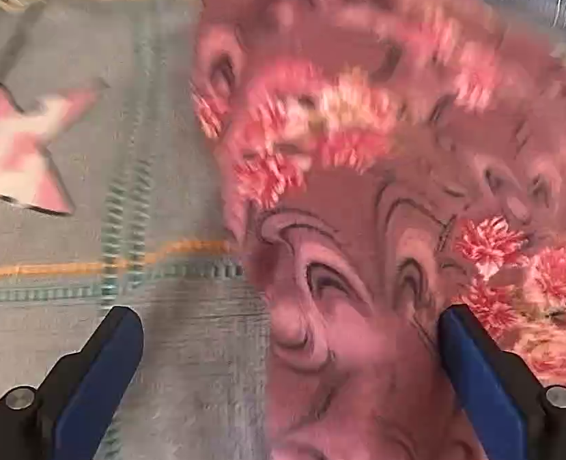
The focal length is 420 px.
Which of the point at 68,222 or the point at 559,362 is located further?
the point at 68,222

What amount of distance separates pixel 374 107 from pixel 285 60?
35 millimetres

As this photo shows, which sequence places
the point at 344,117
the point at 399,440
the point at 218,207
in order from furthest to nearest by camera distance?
the point at 218,207, the point at 344,117, the point at 399,440

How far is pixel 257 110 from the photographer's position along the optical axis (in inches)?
4.95

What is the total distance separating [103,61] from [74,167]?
0.064 m

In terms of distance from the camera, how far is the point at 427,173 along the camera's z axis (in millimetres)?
122

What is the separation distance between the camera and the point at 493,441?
7.3cm

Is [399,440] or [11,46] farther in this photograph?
[11,46]

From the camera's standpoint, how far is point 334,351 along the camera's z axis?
0.323 ft

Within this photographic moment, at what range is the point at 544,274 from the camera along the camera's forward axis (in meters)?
0.117

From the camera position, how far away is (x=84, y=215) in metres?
0.150

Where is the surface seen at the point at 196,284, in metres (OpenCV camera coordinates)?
(-0.031, 0.020, 0.147)

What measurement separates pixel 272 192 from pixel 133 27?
0.151 metres

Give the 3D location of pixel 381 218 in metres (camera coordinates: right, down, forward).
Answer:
(0.027, -0.003, 0.112)

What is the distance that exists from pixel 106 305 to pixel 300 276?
0.247 ft

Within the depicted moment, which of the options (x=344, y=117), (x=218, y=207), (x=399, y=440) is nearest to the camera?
(x=399, y=440)

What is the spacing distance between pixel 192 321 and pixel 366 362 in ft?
0.223

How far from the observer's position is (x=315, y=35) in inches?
5.64

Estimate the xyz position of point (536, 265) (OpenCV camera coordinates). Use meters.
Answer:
(0.081, 0.013, 0.118)

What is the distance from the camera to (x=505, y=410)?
7.1cm

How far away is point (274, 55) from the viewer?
136 millimetres

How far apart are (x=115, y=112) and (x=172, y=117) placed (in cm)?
2.7
